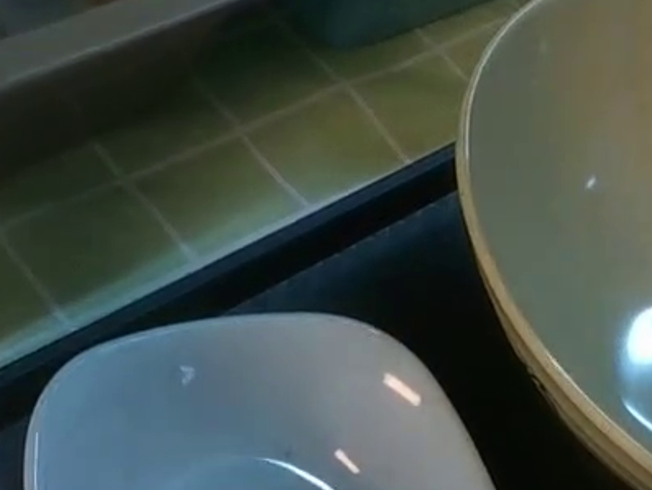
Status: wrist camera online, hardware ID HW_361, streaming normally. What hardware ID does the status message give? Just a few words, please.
HW_361
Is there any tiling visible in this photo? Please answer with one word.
Yes
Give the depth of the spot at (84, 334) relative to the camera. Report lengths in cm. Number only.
41.9
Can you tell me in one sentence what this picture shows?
Two glossy bowls, one whitish and one greenish-grey with a tan rim, sit on a dark surface beside yellow-green tiles.
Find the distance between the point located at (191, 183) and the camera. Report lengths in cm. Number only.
48.7
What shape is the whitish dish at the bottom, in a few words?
A square with rounded corners
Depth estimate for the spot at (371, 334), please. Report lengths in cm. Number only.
42.4
